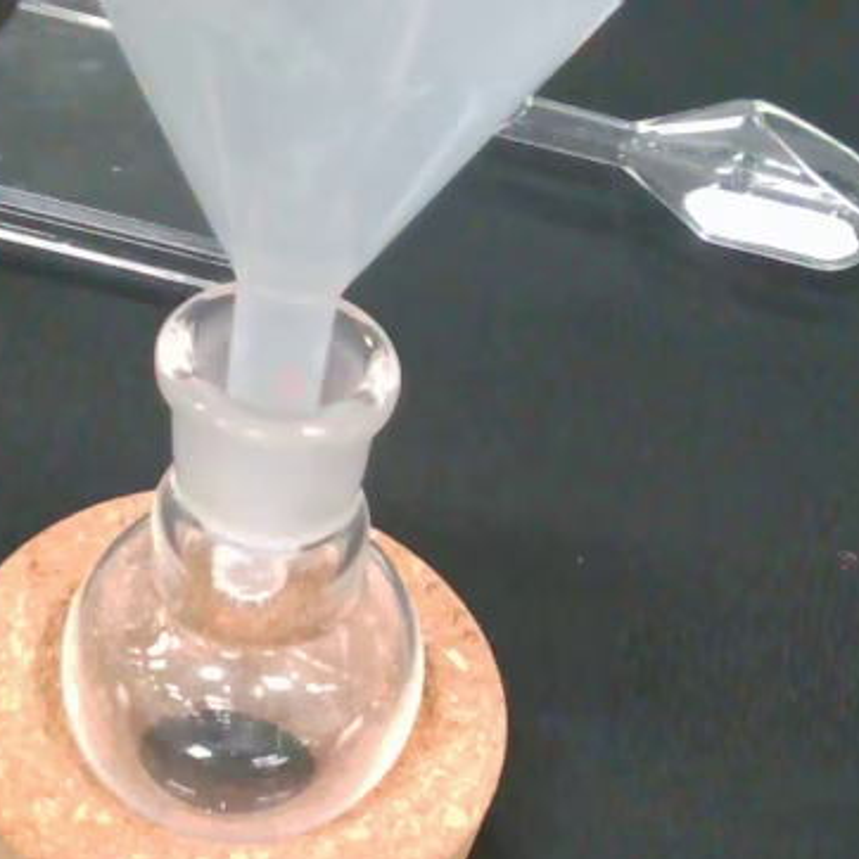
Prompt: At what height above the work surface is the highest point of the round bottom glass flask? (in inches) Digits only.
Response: 3.6

